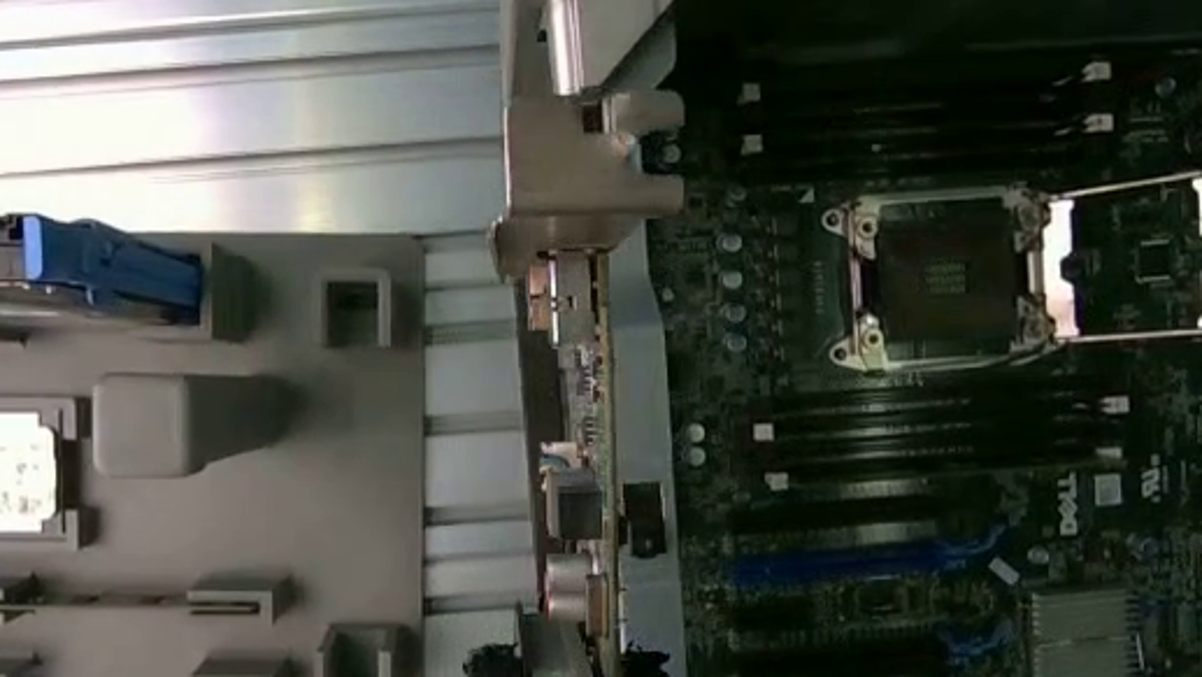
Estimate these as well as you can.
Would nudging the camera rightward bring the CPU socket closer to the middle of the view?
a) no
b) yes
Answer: b
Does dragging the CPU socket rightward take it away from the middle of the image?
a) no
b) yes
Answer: b
